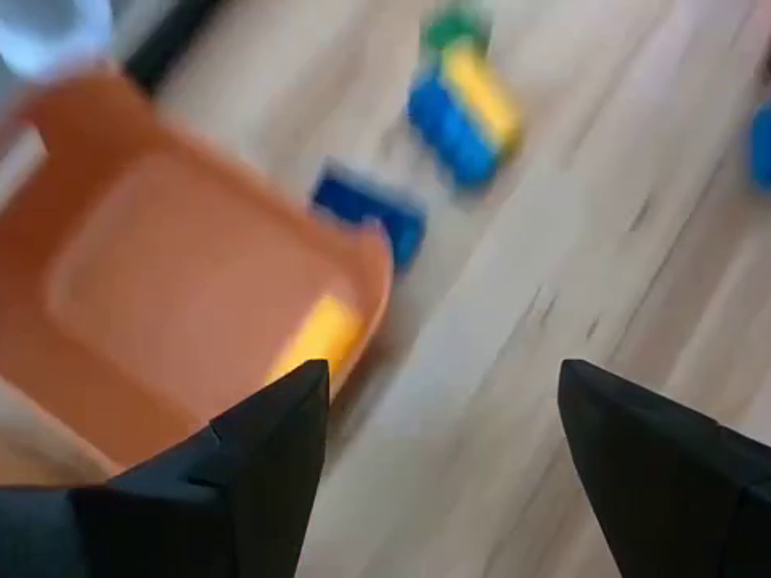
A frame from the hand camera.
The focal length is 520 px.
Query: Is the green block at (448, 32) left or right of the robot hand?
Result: right
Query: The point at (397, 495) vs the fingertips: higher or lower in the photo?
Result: lower
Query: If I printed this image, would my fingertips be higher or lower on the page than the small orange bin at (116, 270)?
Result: lower
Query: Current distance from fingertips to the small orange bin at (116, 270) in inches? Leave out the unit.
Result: 10.5
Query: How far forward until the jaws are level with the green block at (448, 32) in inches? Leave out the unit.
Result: 10.0
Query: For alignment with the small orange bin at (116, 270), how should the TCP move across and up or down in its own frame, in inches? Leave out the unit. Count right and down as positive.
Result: [-7.0, 1.4]
